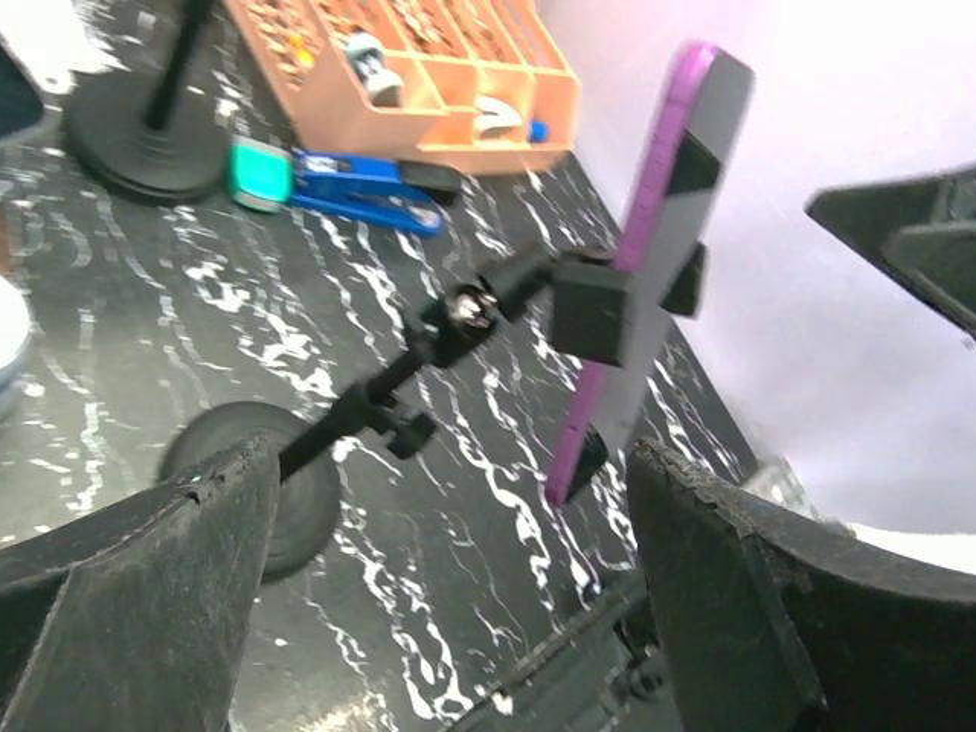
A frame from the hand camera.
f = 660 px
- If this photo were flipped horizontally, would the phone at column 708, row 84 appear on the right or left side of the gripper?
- left
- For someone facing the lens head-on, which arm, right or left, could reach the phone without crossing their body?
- left
